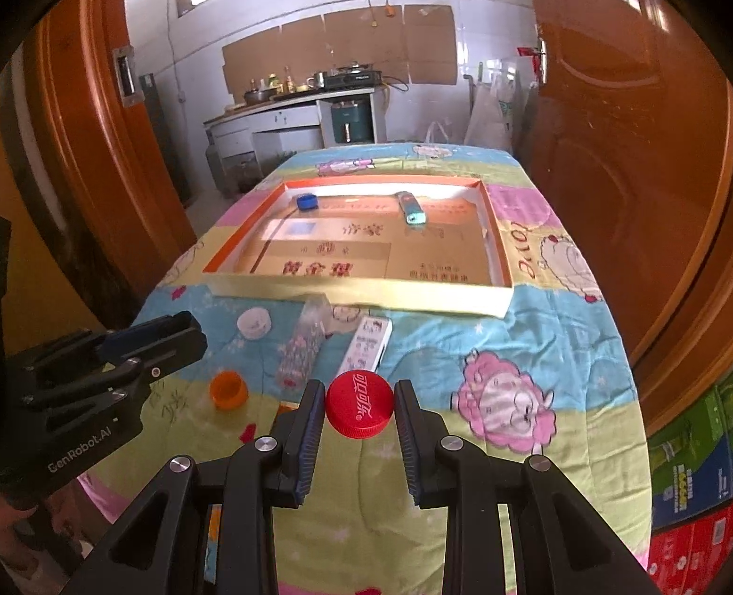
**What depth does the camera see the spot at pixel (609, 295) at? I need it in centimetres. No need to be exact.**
Approximately 50 cm.

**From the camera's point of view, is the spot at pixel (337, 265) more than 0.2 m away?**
yep

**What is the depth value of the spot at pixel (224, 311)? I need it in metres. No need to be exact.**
0.27 m, roughly.

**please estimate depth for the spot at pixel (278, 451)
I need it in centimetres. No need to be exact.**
7 cm, roughly.

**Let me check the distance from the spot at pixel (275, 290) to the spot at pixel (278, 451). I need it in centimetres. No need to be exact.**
It's about 21 cm.

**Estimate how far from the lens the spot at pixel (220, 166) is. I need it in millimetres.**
Depth: 1944 mm.

